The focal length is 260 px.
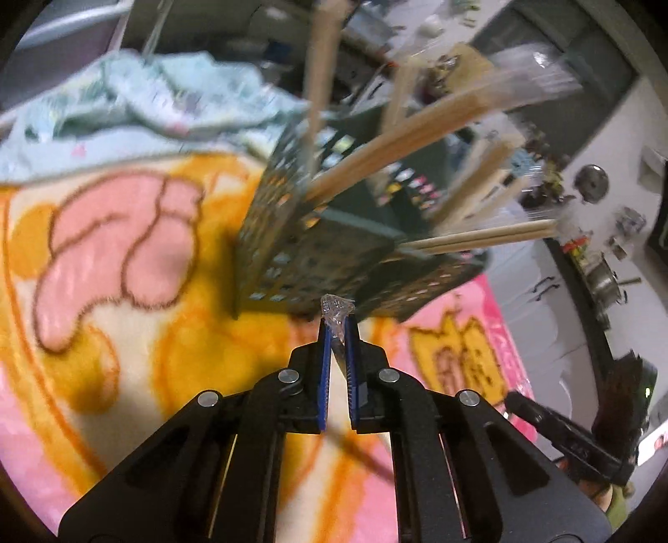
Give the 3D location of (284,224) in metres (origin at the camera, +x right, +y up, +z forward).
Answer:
(-0.024, 0.020, 0.123)

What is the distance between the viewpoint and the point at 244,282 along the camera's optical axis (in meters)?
0.164

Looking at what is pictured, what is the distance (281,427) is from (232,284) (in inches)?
5.64

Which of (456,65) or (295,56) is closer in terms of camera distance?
(295,56)

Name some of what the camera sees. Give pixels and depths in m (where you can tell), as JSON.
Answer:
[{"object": "dark perforated holder", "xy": [292, 234], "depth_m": 0.126}, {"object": "clear plastic wrapper", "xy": [336, 307]}]

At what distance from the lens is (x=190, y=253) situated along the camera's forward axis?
0.583ft

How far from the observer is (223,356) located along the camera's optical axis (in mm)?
152

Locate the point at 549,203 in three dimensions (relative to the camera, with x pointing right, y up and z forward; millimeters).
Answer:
(1507, 438, 1291)

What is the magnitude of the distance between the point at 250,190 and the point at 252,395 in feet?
0.743

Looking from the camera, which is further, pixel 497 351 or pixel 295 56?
pixel 295 56

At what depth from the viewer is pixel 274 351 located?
0.175 m

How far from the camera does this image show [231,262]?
7.68 inches

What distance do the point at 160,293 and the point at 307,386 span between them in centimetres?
13.4

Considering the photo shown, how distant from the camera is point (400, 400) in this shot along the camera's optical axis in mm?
66

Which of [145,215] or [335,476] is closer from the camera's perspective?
[335,476]

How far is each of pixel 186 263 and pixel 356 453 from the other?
0.193 meters

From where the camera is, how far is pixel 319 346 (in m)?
0.097

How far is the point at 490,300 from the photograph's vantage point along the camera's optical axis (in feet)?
1.440
